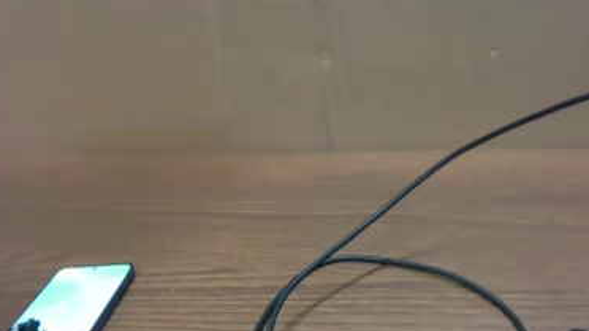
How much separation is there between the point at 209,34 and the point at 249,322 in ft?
1.308

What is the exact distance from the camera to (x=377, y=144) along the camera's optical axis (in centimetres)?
64.6

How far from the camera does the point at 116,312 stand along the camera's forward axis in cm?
42.3

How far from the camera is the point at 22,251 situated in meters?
0.542

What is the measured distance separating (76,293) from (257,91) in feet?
1.104

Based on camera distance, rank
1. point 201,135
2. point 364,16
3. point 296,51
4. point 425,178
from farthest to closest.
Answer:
point 201,135 → point 296,51 → point 364,16 → point 425,178

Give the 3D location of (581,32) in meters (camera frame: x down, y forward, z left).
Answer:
(-0.139, 0.526, -0.301)

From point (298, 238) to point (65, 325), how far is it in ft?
0.680

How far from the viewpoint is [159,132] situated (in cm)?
74.2

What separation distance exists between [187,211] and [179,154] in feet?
0.604

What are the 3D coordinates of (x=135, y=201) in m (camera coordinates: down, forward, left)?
(0.043, 0.612, 0.187)

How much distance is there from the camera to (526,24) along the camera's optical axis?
0.539m

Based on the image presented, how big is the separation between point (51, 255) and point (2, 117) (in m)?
0.407

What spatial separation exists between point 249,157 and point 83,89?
0.900 feet

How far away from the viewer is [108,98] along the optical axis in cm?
74.5

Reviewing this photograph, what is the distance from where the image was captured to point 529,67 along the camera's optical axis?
55.5 cm

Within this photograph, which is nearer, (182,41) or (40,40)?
(182,41)

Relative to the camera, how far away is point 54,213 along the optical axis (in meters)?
0.617

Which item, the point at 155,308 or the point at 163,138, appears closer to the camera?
the point at 155,308

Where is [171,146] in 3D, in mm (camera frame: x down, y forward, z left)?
(-27, 745, 176)

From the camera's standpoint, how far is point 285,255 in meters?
0.464

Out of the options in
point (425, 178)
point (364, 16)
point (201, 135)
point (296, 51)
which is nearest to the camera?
point (425, 178)

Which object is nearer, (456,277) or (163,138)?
(456,277)
